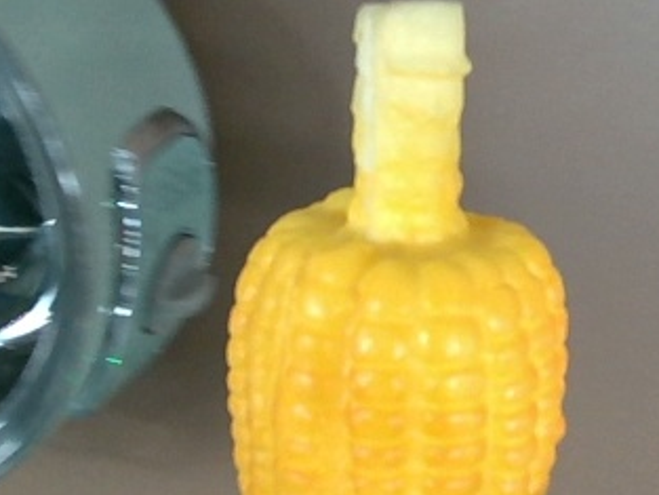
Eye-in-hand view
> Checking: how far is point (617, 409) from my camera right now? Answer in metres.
About 0.400 metres
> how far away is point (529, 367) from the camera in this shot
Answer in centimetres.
About 11.2 centimetres
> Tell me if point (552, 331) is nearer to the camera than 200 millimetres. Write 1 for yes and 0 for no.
1
